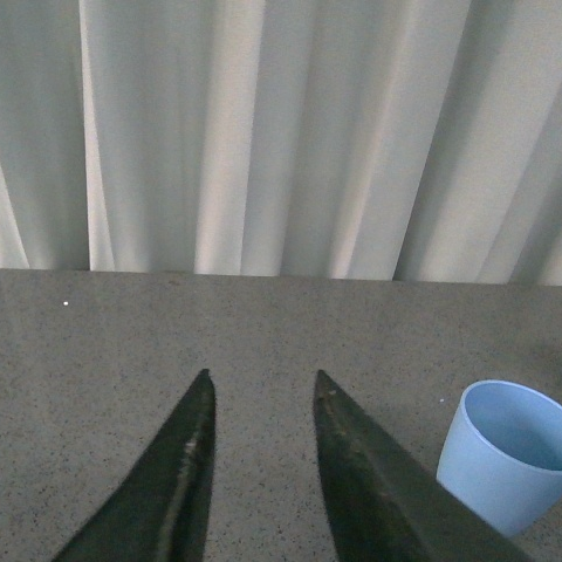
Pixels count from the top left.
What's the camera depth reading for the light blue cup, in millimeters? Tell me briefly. Roughly 335 millimetres from the viewpoint.
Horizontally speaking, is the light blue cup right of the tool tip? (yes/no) yes
